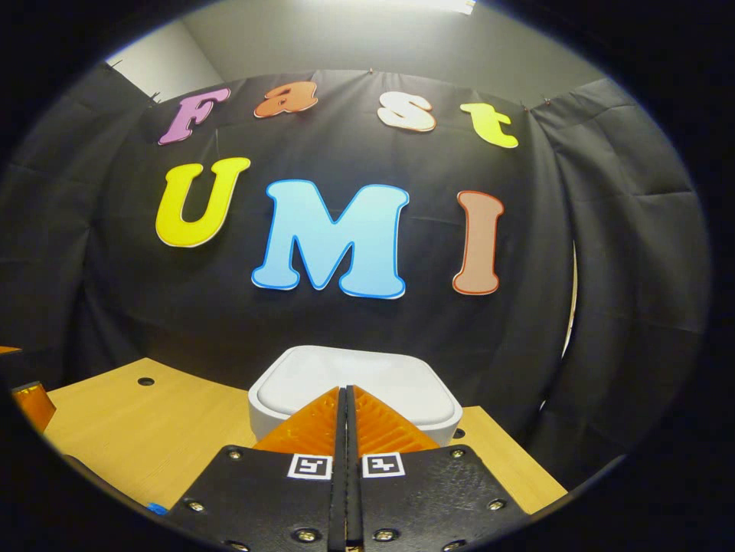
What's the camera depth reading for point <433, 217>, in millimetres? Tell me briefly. I'd estimate 582 mm.
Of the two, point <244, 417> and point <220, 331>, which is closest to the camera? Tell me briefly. Point <244, 417>, by the look of it.
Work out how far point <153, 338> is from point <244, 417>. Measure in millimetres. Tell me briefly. 416 mm
